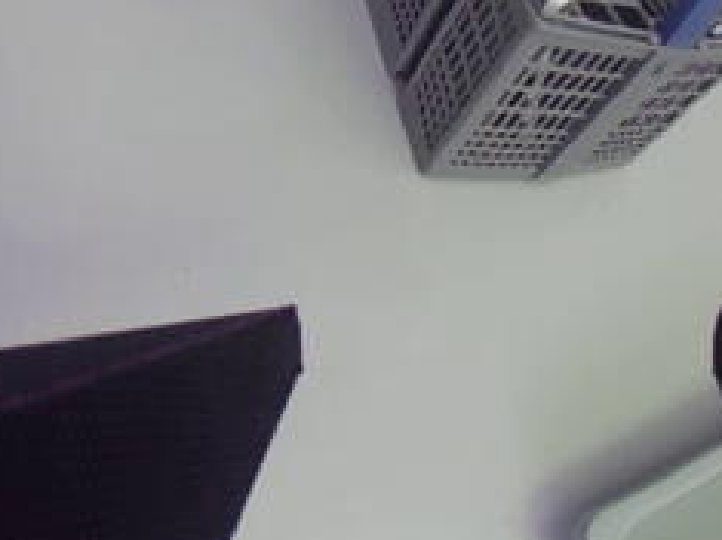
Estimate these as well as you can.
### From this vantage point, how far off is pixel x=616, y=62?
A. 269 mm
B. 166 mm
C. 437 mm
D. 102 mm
A.

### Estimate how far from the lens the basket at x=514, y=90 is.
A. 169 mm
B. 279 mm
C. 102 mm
B.

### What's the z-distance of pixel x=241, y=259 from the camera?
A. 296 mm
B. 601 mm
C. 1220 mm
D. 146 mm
A.

